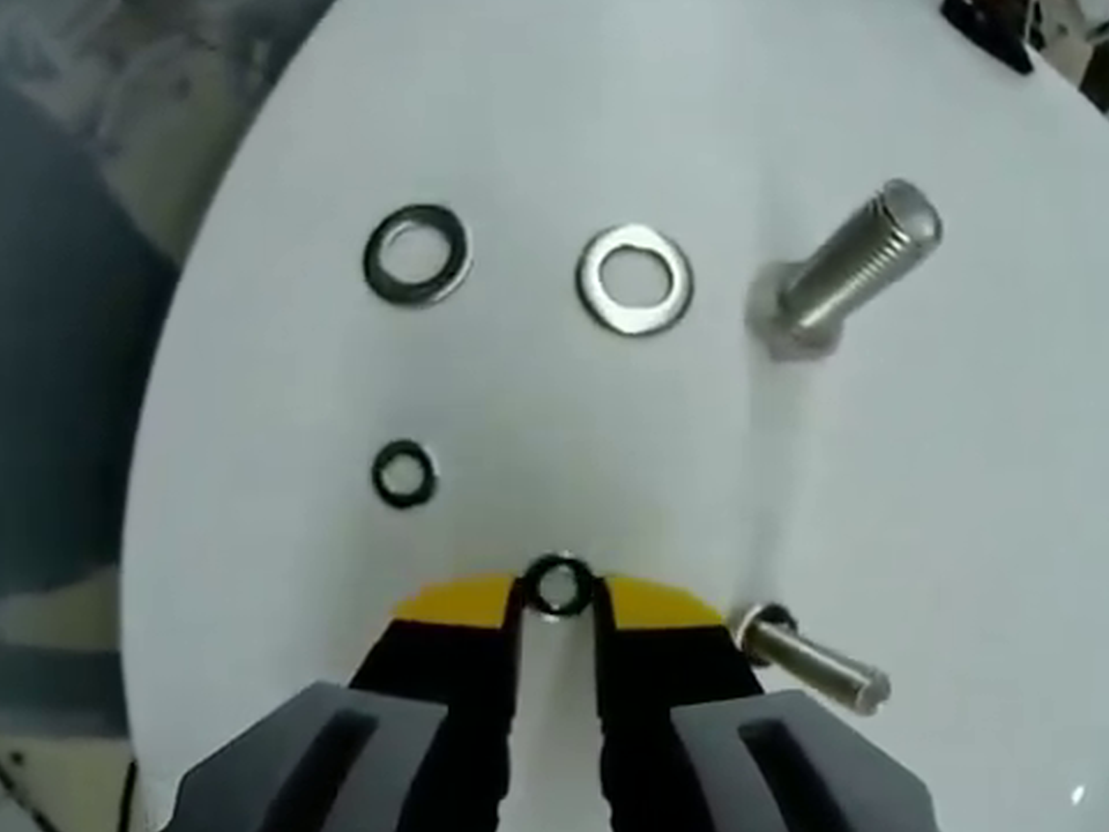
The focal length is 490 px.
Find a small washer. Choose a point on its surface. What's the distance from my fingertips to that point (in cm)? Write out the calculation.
Where the fingertips would meet: at (554, 588), depth: about 12.5 cm
Small washer: at (627, 320), depth: about 13.7 cm
Ahead = object depth - fingertip depth = 13.7 - 12.5 = 1.2 cm
Right of the fingertips: about 2.1 cm
Down from the fingertips: about -7.4 cm
Straight-line distance = sqrt(ahead^2 + right^2 + down^2) = sqrt(1.2^2 + 2.1^2 + (-7.4)^2) = 7.8 cm
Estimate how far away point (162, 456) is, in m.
0.129
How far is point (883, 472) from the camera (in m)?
0.125
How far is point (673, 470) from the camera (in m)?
0.127
